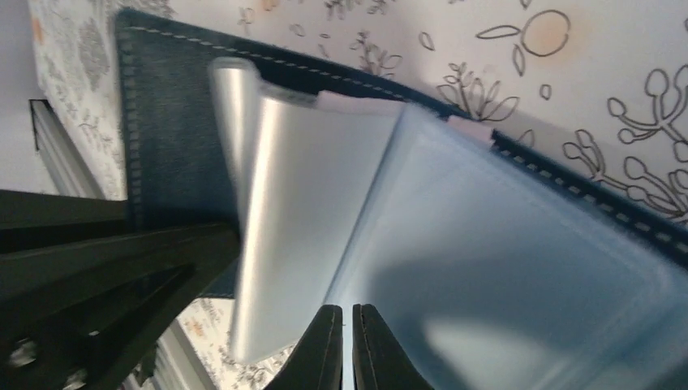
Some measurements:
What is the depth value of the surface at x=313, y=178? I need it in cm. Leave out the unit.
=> 8.9
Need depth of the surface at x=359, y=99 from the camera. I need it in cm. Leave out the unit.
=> 8.8
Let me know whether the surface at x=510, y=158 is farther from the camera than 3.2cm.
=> Yes.
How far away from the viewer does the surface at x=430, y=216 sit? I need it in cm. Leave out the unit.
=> 8.6
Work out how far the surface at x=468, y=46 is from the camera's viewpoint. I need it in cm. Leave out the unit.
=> 8.3
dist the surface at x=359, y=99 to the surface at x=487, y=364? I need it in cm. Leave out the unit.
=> 7.1
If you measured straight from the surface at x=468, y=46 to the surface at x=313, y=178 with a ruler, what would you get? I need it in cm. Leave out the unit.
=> 4.9
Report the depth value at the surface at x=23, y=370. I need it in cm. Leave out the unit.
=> 9.7
